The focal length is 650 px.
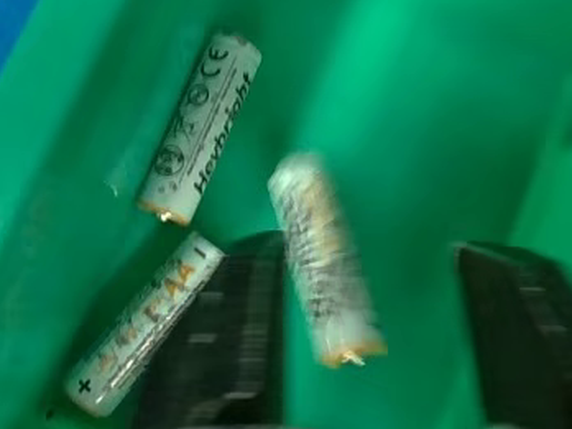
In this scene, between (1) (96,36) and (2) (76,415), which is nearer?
(1) (96,36)

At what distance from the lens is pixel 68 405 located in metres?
0.151

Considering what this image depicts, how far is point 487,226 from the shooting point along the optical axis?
176 millimetres

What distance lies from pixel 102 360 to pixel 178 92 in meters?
0.065

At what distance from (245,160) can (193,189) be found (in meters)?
0.024

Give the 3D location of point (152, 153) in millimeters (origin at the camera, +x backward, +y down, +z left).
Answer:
(-152, -14, 31)

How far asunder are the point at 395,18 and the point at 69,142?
0.108m

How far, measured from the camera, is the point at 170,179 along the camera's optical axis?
5.95 inches

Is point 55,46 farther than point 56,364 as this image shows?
No

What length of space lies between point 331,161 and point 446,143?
33mm

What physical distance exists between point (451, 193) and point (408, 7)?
0.168ft

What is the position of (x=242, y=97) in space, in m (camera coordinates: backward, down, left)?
(-0.159, -0.028, 0.010)

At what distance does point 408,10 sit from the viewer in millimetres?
175

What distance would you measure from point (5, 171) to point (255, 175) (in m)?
0.088

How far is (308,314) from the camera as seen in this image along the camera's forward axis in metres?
0.157

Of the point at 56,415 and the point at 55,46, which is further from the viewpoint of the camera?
the point at 56,415

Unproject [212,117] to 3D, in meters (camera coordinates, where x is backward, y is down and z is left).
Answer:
(-0.155, -0.023, 0.017)

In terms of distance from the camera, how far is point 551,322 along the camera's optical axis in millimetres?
81

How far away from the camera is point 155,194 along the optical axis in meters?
0.151

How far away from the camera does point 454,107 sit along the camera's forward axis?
0.587ft

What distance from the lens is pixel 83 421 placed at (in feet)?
0.494
